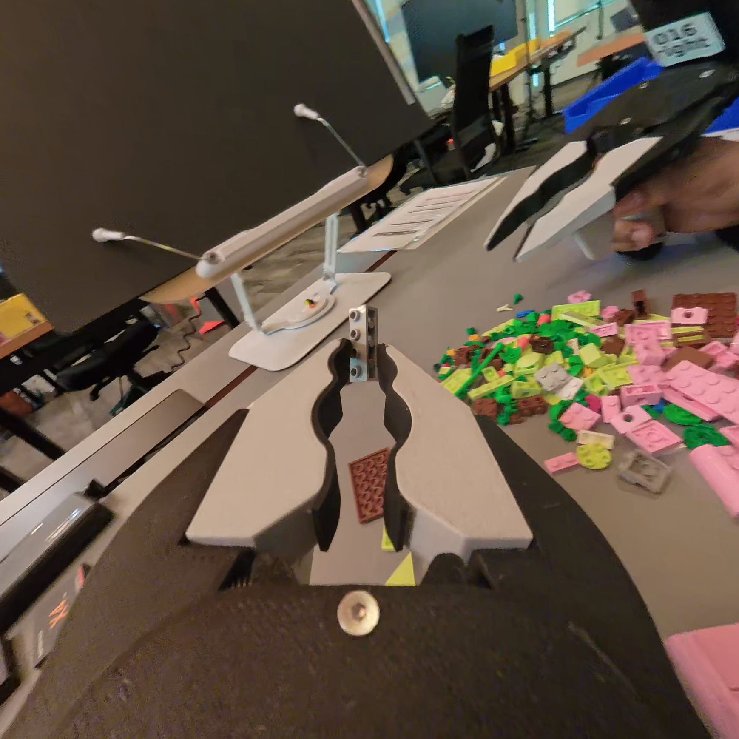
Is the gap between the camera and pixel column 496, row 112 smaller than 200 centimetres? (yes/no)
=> no
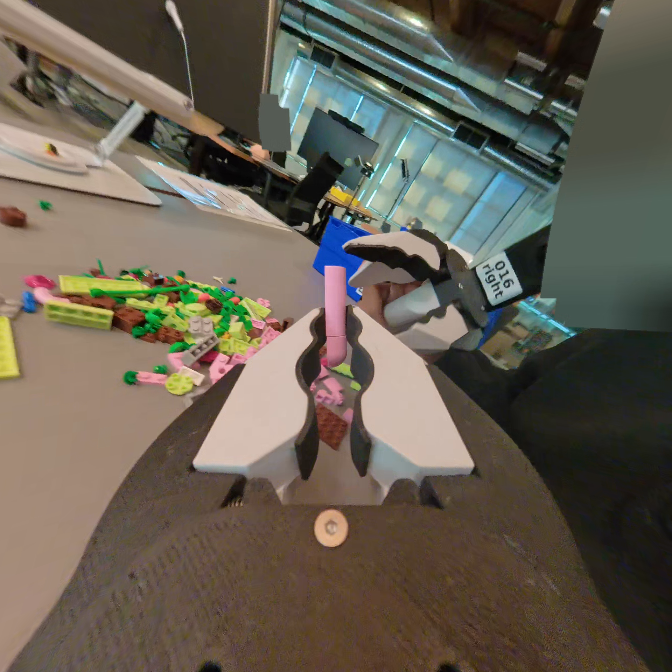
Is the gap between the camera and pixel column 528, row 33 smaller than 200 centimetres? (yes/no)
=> no
